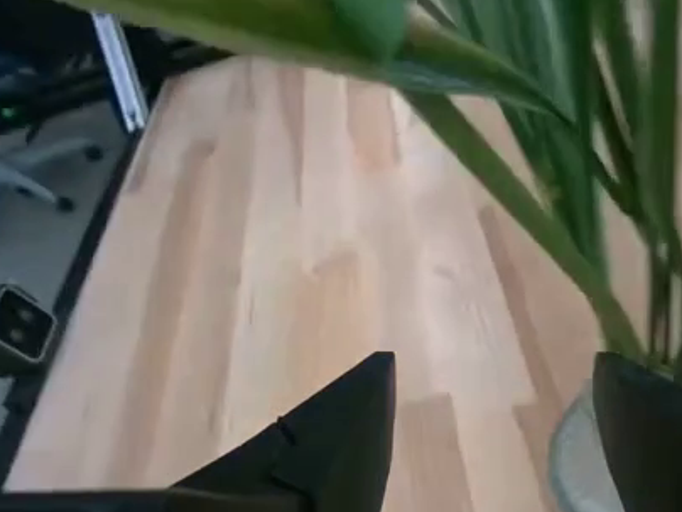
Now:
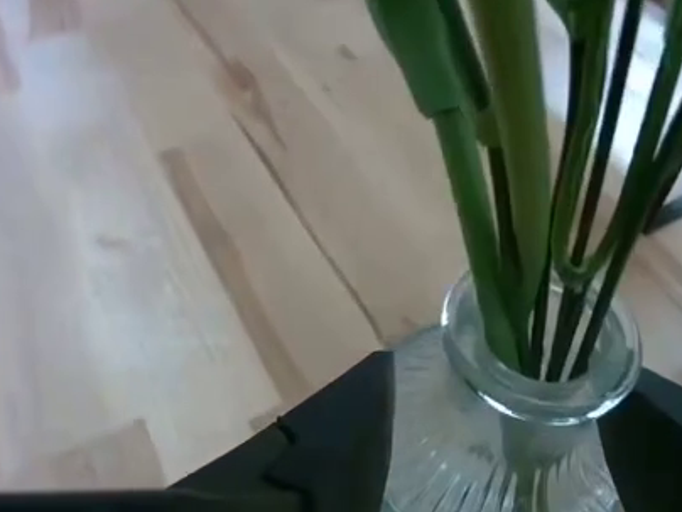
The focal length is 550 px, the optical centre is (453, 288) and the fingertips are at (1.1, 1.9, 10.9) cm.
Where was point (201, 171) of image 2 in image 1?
[505, 224]
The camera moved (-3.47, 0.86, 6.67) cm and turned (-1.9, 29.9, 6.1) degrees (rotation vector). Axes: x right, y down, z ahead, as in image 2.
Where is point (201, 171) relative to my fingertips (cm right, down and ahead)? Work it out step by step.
In image 1: (505, 224)
Lens distortion: small
Without the rotation = (505, 224) rotated by (1.9, -29.9, -6.1) degrees = (193, 209)
Shift in y = 209 - 171 = 38 px
Pixels from centre = 209 - 288 = -79 px
Depth = (focal length * move down - pixels from centre * move ahead) / shift = (550 * 0.86 - (-79) * 6.67) / 38 = (473 - (-526.93)) / 38 = 999.93 / 38 = 26.3 cm
Right of the camera = (x - centre x) * depth / focal length = (201 - 453) * 26.3 / 550 = -12.1 cm
Down from the camera = (y - centre y) * depth / focal length = (171 - 288) * 26.3 / 550 = -5.6 cm
Offset = (right, down, depth) - fingertips = (-12.1, -5.6, 26.3) - (1.1, 1.9, 10.9) = (-13.2, -7.5, 15.4) cm
Between the fingers? no
